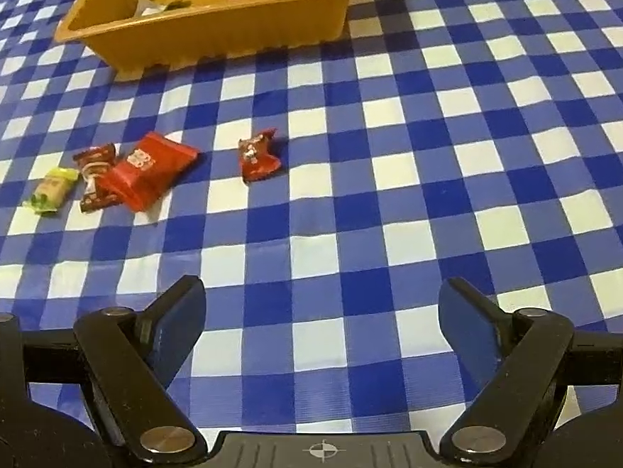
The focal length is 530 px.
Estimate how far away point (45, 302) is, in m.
0.30
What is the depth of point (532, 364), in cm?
7.3
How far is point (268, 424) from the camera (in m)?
0.23
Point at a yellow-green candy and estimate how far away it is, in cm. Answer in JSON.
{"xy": [52, 192], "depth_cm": 35.6}
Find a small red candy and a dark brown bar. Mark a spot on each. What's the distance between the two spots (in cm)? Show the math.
Small red candy: pixel (258, 155), depth ~ 34.4 cm
Dark brown bar: pixel (94, 176), depth ~ 35.6 cm
Gap across the image ~ 12.3 cm
Depth gap = 35.6 - 34.4 = 1.2 cm
Straight-line distance = sqrt(gap across the image**2 + depth gap**2) = sqrt(12.3**2 + 1.2**2) = 12.4 cm
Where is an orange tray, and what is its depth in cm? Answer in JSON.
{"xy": [218, 37], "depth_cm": 43.2}
